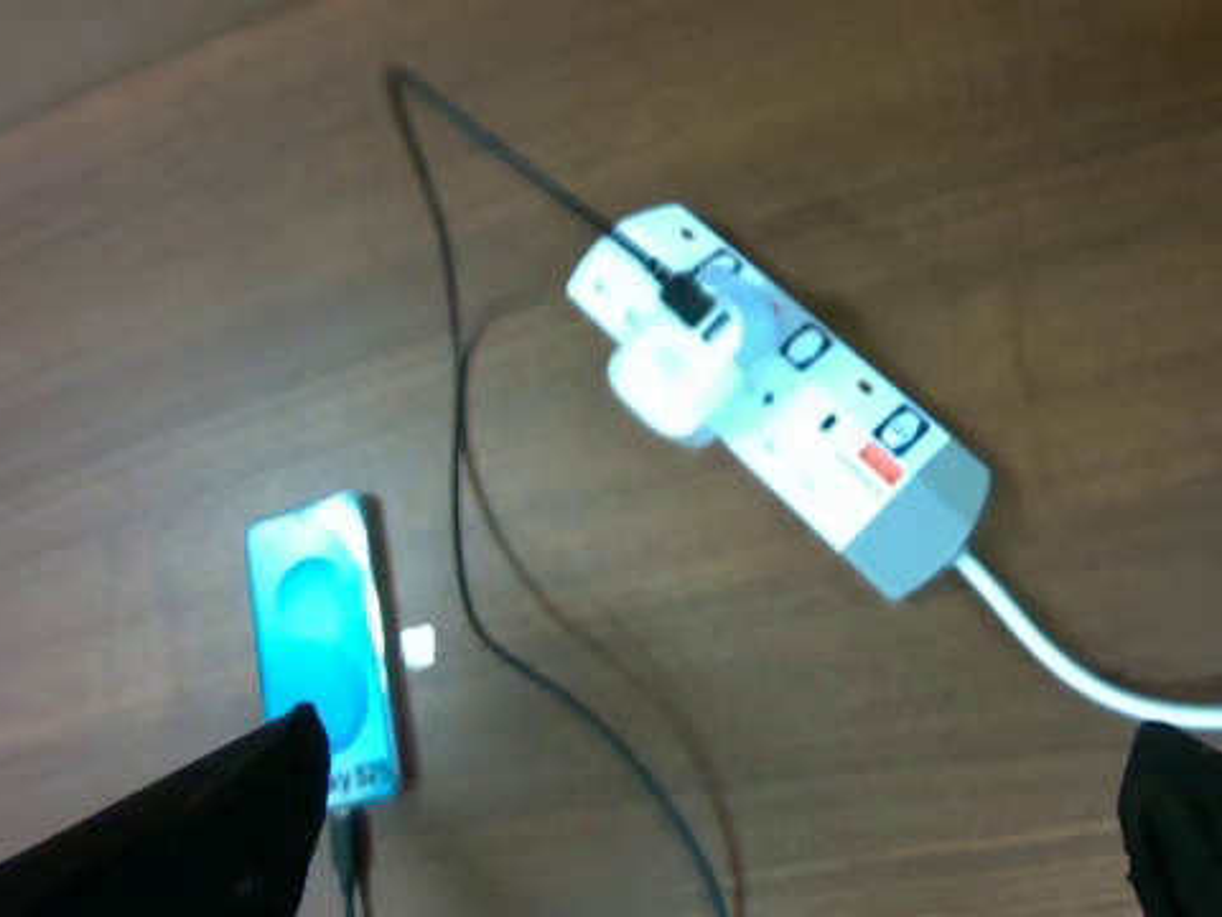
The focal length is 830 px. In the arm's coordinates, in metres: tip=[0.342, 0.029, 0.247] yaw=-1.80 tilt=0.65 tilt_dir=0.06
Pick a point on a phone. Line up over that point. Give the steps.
Phone: at (316, 602)
Going straight down, the gripper lands at: (856, 656)
Gap right in the picture ≈ -0.259 m
Gap up in the picture ≈ 0.021 m
Picture right, in the arm's axes = (cos(yaw), sin(yaw)) = (cos(-1.80), sin(-1.80)) = (-0.227, -0.974)
Picture up, in the arm's axes = (-sin(yaw), cos(yaw)) = (0.974, -0.227)
Move = gap right × picture right + gap up × picture up = -0.259 × (-0.227, -0.974) + 0.021 × (0.974, -0.227) = (0.079, 0.247) m
Goal = tip + move = (0.342, 0.029) + (0.079, 0.247) = (0.421, 0.276) m
Length of the move = √(0.079² + 0.247²) = 0.259 m
Already lined up (within 0.02 m)? 0.259 ≥ 0.02, so no
